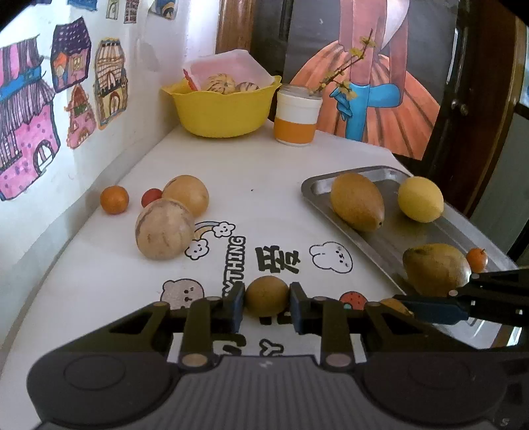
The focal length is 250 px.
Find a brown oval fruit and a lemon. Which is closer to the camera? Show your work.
Brown oval fruit: pixel (186, 189), depth ≈ 21.7 cm
Lemon: pixel (421, 202), depth ≈ 24.7 cm
Comparison: 21.7 < 24.7
Closer: brown oval fruit
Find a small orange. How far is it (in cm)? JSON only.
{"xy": [114, 197], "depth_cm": 21.3}
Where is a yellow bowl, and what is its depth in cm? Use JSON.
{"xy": [208, 114], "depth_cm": 35.5}
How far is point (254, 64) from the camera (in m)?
0.40
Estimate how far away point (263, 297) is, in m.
0.14
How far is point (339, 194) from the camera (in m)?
0.24
